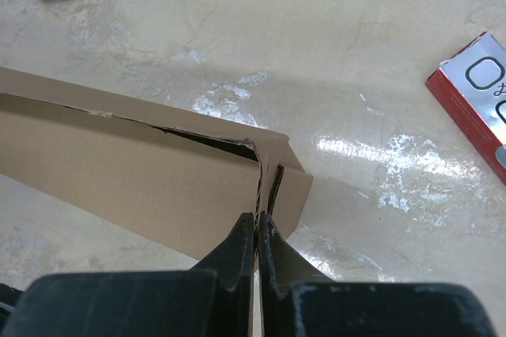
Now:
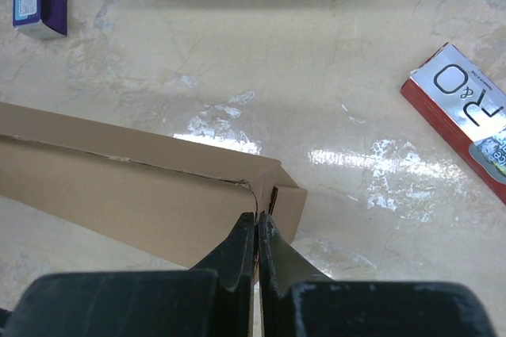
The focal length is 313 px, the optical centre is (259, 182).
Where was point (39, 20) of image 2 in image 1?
out of view
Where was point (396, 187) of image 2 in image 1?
[411, 187]
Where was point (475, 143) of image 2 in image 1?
[504, 146]
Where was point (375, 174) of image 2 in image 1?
[389, 172]
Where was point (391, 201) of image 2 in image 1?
[404, 201]
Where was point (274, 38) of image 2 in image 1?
[292, 15]
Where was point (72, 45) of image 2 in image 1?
[75, 9]
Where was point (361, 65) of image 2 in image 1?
[384, 52]
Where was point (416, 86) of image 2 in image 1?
[445, 79]
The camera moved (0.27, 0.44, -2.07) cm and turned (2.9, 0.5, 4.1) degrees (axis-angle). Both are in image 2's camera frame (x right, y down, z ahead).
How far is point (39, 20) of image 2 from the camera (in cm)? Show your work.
Match in image 1: out of view, so can't triangulate
Depth: about 39.6 cm
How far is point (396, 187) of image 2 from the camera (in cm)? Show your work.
Match in image 1: (411, 187)
Lens distortion: small
Without the rotation = (411, 187) rotated by (-2.9, -0.5, -4.1) degrees = (408, 192)
Parallax in x = 408 - 396 = 12 px
Pixels from centre = 408 - 259 = 149 px
Depth = (focal length * move right - pixels from centre * move ahead) / parallax = (313 * 0.27 - 149 * (-2.07)) / 12 = (84.51 - (-308.43)) / 12 = 392.94 / 12 = 32.7 cm
